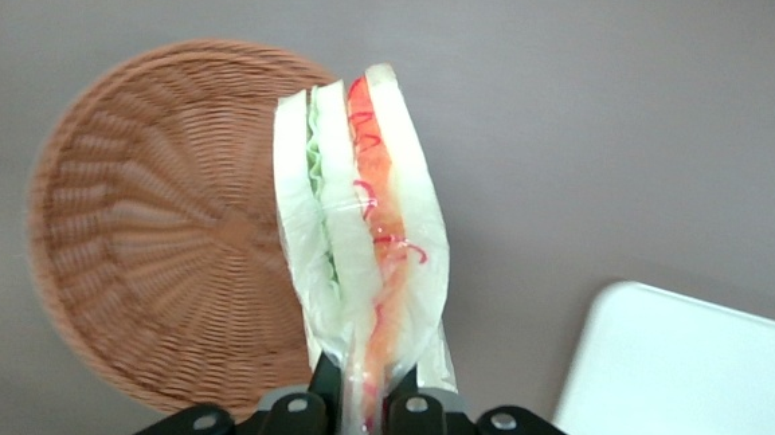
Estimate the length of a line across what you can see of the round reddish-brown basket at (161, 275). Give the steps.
Real size: about 28.0 cm
Edges: (159, 408), (190, 41)
Size in pixels = sqrt((190 - 159)^2 + (408 - 41)^2) = 368 px
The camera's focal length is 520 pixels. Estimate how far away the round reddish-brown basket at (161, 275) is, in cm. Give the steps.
Distance = focal length * real size / size in pixels = 520 * 28.0 / 368 = 39.6 cm
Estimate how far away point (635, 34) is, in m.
0.434
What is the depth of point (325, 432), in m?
0.113
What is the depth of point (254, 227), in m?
0.430
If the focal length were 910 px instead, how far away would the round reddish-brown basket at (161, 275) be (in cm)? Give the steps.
Distance = focal length * real size / size in pixels = 910 * 28.0 / 368 = 69.2 cm
